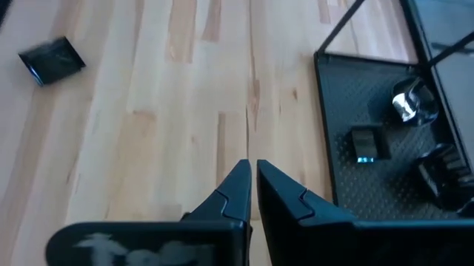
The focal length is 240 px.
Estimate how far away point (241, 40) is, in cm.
41.9
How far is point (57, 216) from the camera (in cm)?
28.1
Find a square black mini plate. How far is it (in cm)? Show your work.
Position in the image: (53, 61)
Edge pixels: (45, 43), (60, 79)
Span in the image = sqrt((60 - 45)^2 + (79 - 43)^2) = 39 px
Real span: about 5.5 cm
Depth = focal length * real span / span in the image = 240 * 5.5 / 39 = 33.8 cm
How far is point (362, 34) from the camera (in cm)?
48.1
